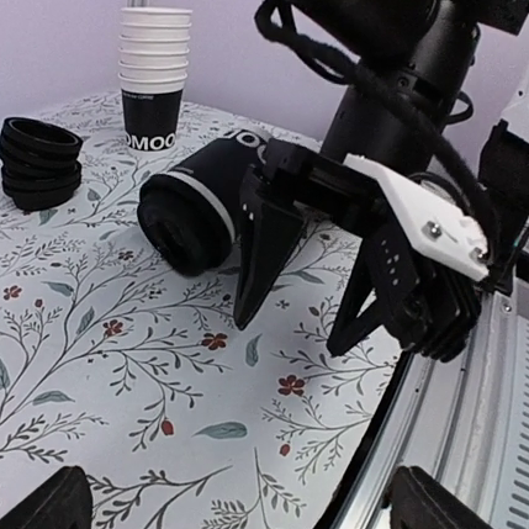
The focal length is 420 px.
1. Would moving the gripper 30 centimetres in its pointing direction leave it still before the takeout coffee at (x=192, y=207)? Write 1 for yes and 0 for no.
0
2. What left-right and up-down translation of the end effector aligns it with the takeout coffee at (x=192, y=207), leaving depth alone?
3.5 centimetres to the left; 0.4 centimetres up
